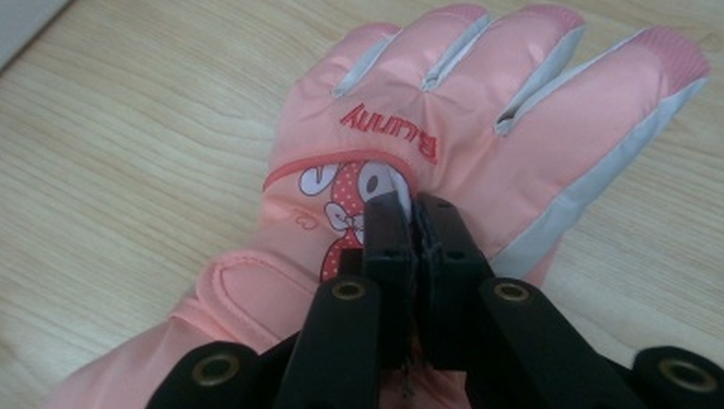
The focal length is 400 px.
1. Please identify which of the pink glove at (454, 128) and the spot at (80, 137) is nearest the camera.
pink glove at (454, 128)
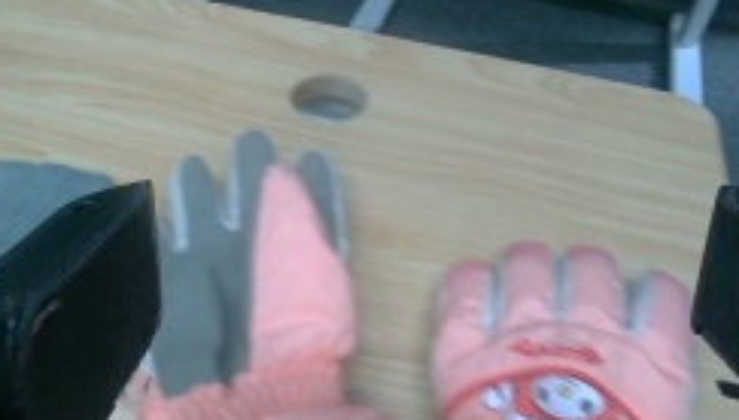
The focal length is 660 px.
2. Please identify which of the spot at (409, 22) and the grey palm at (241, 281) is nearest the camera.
grey palm at (241, 281)
